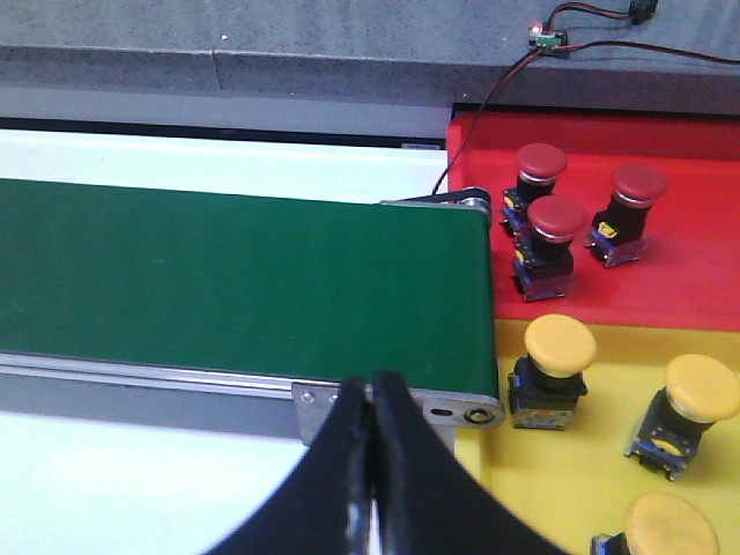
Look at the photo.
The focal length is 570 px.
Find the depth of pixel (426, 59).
I'd say 49.6 centimetres.
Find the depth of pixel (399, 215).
I'd say 39.6 centimetres.
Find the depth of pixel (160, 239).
I'd say 38.0 centimetres.
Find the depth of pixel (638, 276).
I'd say 44.3 centimetres.
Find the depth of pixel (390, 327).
I'd say 33.0 centimetres.
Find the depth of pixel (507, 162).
I'd say 54.6 centimetres.
